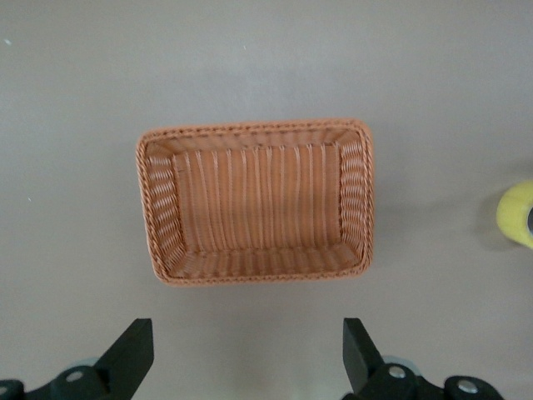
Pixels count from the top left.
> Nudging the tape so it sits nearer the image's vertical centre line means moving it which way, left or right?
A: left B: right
A: left
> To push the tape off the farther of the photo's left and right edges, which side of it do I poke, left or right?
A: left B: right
B: right
